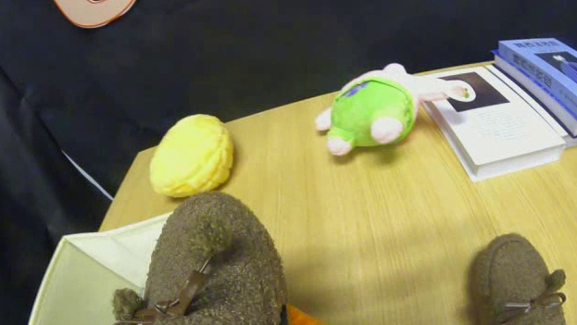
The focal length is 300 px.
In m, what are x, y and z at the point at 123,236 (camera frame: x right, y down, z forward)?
(-0.176, 0.089, 0.281)

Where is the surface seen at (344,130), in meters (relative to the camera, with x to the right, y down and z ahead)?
(0.081, -0.055, 0.437)

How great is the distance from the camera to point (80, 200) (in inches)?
33.20

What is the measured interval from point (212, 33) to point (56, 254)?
0.609 metres

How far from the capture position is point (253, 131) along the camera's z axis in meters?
0.633

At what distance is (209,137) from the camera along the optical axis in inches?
19.27

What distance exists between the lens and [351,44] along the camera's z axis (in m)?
0.646

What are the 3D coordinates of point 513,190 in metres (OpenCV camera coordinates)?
(0.303, 0.036, 0.325)

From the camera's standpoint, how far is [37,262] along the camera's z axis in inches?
25.70

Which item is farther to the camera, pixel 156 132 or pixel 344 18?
pixel 156 132

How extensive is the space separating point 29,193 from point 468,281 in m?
1.095

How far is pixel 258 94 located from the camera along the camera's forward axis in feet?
2.475

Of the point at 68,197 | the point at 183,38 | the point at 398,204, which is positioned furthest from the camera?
the point at 68,197

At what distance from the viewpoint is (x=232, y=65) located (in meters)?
0.698

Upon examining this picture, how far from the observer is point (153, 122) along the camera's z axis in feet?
2.708

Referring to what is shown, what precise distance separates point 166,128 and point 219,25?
0.385 meters

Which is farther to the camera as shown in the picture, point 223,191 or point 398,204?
point 223,191

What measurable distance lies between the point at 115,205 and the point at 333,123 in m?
0.548

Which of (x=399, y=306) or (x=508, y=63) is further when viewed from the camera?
(x=508, y=63)

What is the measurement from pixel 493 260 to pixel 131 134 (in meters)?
0.952

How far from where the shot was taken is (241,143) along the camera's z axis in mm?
611

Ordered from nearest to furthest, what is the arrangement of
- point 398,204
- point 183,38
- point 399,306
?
1. point 399,306
2. point 398,204
3. point 183,38

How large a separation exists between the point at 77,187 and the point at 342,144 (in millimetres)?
894
